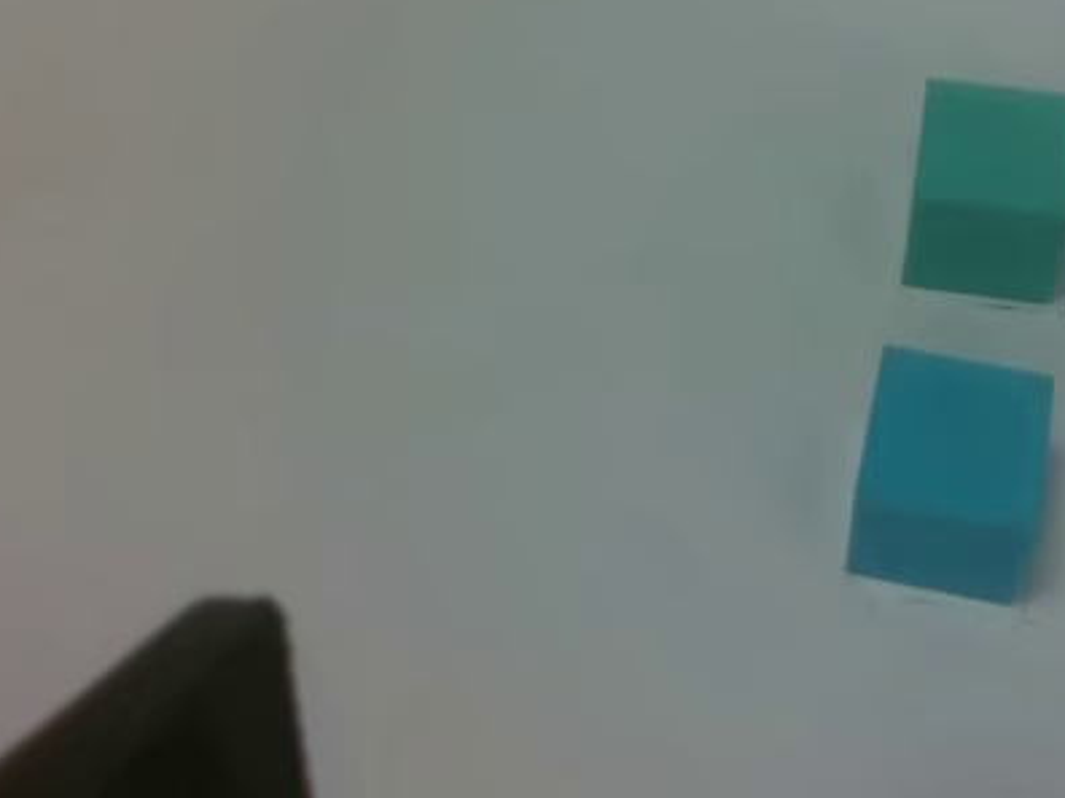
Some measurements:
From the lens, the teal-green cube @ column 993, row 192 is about 41 cm away.
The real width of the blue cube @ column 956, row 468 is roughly 4 cm.
